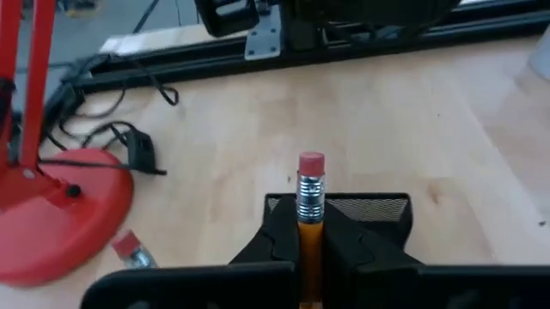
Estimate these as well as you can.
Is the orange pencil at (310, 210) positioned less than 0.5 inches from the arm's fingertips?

No

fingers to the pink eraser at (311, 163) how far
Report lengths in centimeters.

3.4 centimeters

